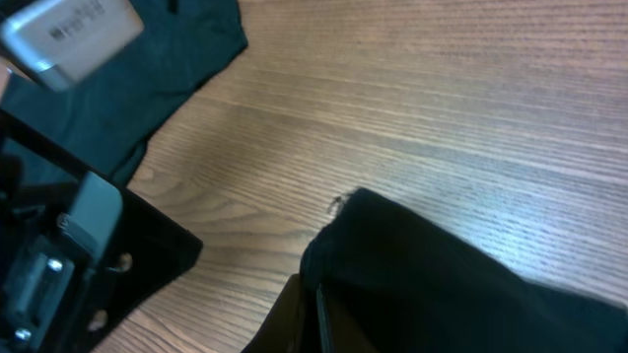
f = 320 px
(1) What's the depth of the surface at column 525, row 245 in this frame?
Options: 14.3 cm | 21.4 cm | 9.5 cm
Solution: 21.4 cm
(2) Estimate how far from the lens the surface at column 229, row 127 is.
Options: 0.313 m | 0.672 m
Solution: 0.313 m
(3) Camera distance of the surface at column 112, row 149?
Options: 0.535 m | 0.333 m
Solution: 0.333 m
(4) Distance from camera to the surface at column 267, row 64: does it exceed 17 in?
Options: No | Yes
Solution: No
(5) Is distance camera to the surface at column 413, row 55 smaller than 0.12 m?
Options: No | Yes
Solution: No
